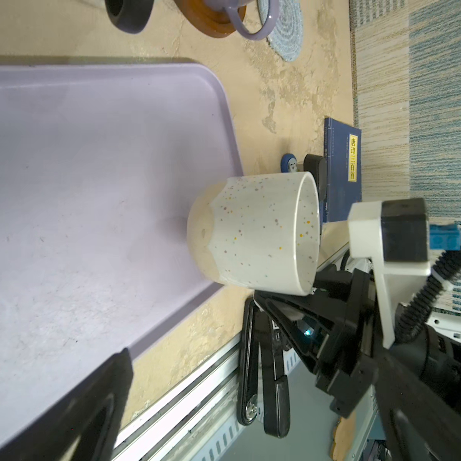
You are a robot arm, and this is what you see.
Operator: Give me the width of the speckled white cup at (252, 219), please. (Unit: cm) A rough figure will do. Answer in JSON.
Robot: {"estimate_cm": 8}
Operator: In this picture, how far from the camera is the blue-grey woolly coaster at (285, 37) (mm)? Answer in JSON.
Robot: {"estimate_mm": 374}
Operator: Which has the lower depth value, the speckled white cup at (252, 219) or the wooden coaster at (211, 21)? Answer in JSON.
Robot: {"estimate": "speckled white cup"}
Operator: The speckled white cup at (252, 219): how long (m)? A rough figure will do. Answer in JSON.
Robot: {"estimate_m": 0.12}
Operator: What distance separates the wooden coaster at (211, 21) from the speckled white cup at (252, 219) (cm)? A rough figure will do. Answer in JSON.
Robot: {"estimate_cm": 22}
